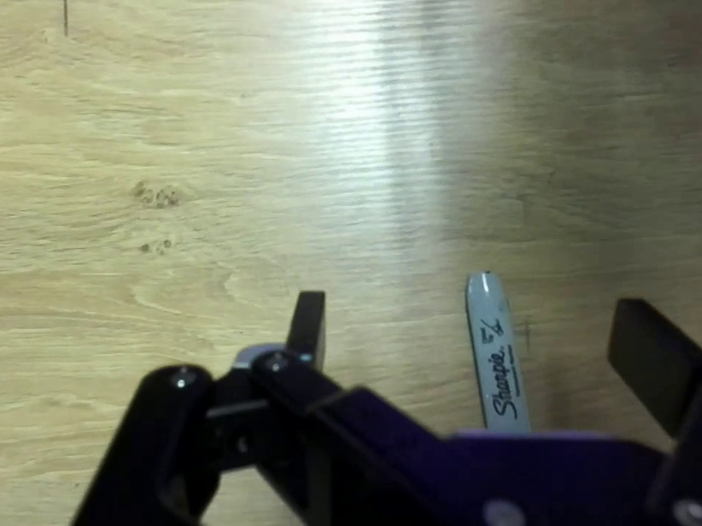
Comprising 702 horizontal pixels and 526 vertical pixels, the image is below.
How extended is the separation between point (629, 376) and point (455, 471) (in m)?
0.095

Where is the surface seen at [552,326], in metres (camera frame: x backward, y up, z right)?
(-0.263, -0.031, 0.099)

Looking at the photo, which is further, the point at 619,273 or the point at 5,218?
the point at 5,218

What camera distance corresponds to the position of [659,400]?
0.133 meters

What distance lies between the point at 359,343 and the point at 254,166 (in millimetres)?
105

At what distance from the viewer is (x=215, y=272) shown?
0.906ft

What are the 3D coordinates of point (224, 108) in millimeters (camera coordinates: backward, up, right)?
(-280, 80, -66)

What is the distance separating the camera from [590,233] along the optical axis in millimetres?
264

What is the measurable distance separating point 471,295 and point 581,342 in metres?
0.059

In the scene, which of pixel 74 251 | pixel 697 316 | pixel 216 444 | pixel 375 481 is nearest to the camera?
pixel 375 481

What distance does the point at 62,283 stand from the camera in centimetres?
28.1

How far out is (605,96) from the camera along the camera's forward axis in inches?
10.48

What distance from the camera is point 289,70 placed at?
278mm

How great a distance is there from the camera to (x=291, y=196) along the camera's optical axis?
275mm

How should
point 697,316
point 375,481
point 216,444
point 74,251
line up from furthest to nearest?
1. point 74,251
2. point 697,316
3. point 216,444
4. point 375,481

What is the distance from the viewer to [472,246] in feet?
0.878

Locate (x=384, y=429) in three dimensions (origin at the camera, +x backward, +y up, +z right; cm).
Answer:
(-8.8, -2.7, 0.5)

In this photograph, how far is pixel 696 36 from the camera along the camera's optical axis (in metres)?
0.264

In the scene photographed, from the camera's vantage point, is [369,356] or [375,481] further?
[369,356]

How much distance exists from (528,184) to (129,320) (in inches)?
8.45

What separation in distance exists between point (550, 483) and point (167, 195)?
243 millimetres

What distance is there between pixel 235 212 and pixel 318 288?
5.8 centimetres
